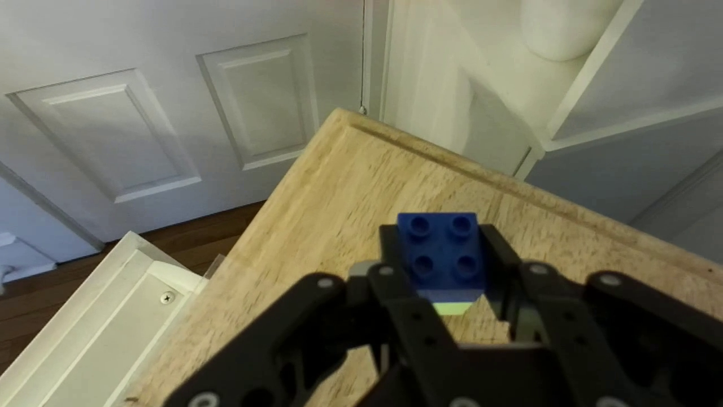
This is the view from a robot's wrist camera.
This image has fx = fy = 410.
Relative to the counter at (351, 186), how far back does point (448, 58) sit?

23.8 centimeters.

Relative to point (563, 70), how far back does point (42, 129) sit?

38.4 centimeters.

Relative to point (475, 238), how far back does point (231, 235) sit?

92.2 centimeters.

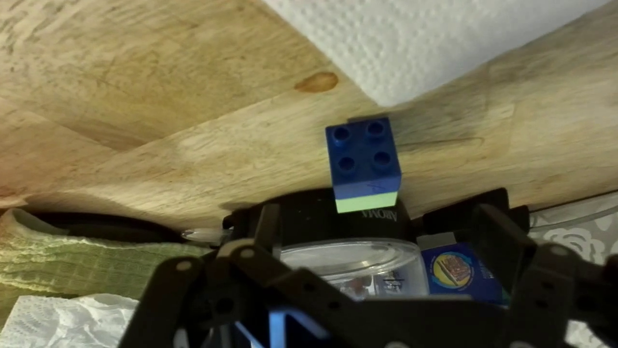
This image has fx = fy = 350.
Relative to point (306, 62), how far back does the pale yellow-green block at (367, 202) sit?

5.5 centimeters.

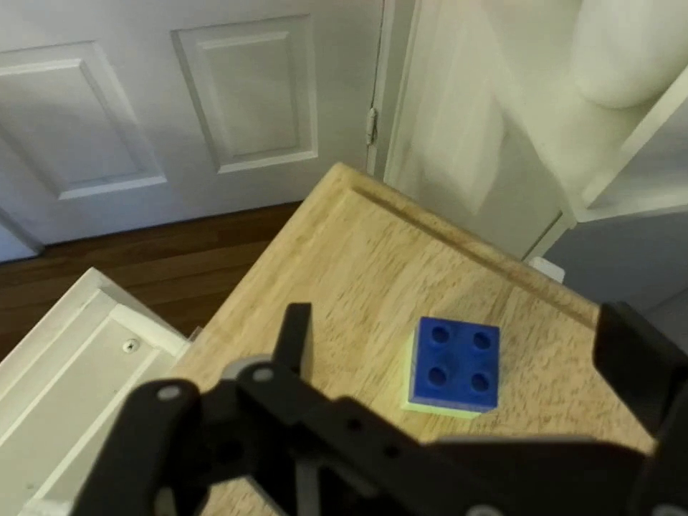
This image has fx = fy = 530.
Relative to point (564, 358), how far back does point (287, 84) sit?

67.3 centimeters.

